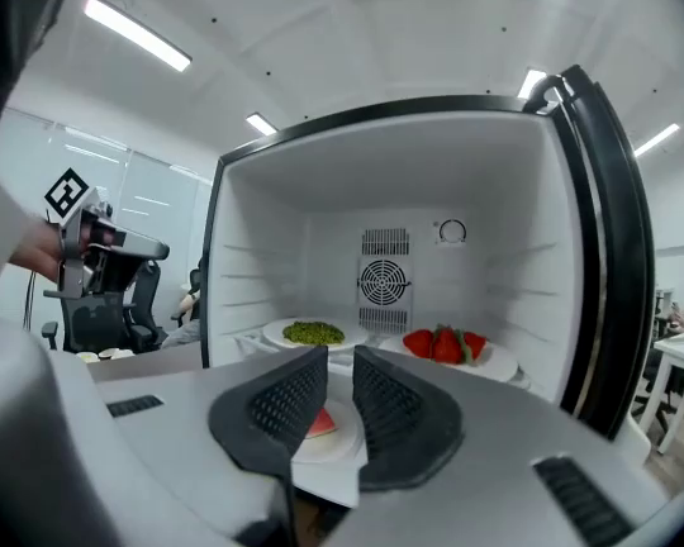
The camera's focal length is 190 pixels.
[request] How far is point column 393, row 323 from me, looking through this camera in mm? Just the number.
[reply] 344
[request] At which pixel can you see the red wedge, and how far away, in mm?
[reply] column 323, row 427, 281 millimetres
[request] Work out how far point column 450, row 152 is from the camera's viewpoint. [mm] Just the number.
[reply] 159
